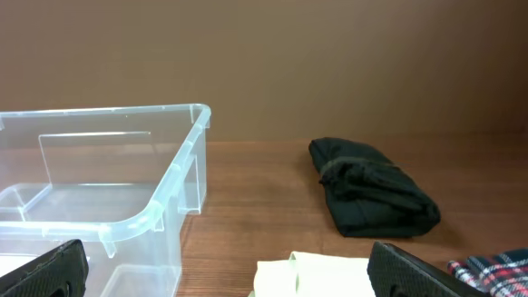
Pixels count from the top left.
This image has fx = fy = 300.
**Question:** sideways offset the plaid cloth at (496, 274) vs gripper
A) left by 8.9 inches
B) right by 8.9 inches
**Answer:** B

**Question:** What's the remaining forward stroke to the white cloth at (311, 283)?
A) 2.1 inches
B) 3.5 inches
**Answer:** B

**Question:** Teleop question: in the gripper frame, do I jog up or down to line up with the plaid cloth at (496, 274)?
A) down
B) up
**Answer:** A

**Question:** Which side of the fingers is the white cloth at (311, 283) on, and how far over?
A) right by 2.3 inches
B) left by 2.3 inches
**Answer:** A

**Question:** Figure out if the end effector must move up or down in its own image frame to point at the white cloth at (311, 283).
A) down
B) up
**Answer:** A

